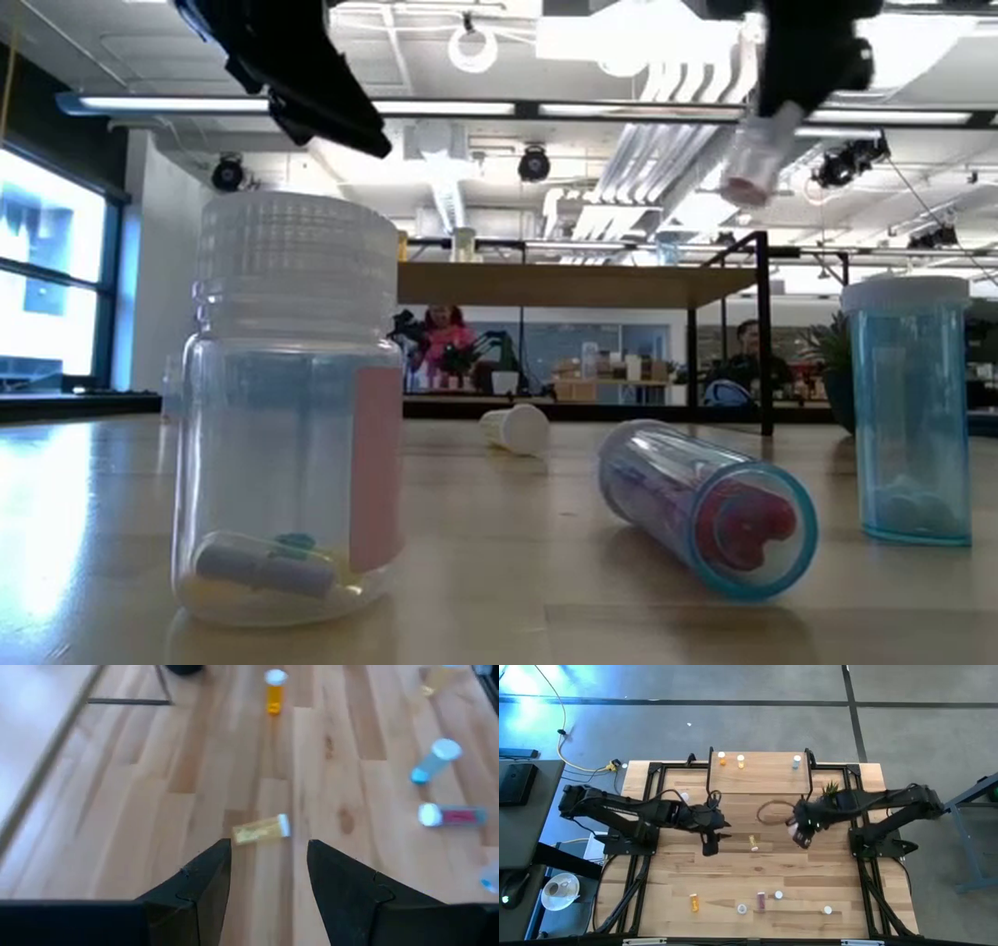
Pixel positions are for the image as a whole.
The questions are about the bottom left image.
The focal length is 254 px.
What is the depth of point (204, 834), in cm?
31.4
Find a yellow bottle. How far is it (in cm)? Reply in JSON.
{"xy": [261, 829], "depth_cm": 31.5}
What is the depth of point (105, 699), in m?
0.437
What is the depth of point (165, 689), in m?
0.425
